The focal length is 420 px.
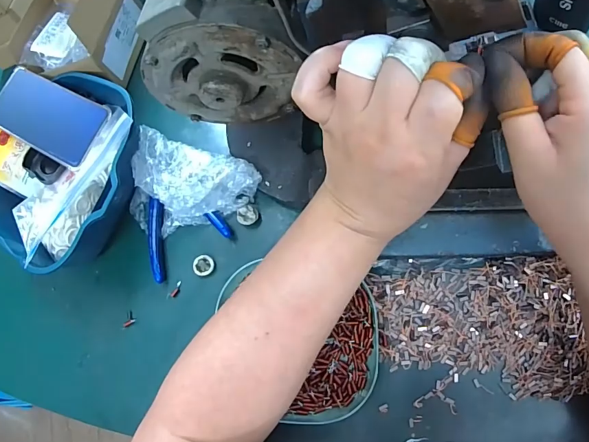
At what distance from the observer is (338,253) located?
0.247m

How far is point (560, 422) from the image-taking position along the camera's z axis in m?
0.277

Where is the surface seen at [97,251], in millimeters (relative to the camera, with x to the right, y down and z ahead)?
(-212, 32, 417)

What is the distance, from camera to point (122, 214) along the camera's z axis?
413mm

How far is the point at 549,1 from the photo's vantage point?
1.115 ft

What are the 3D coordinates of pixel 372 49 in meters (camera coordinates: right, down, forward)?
(0.033, -0.078, 0.179)

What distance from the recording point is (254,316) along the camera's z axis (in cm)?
25.2

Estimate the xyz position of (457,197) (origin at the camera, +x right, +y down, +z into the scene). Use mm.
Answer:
(128, -19, 316)

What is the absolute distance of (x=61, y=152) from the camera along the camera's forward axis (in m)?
0.405

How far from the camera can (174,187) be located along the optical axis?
0.375 meters

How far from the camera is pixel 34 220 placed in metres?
0.393

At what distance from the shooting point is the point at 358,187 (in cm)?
22.5

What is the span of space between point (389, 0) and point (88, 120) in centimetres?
36.5

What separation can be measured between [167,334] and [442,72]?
330mm
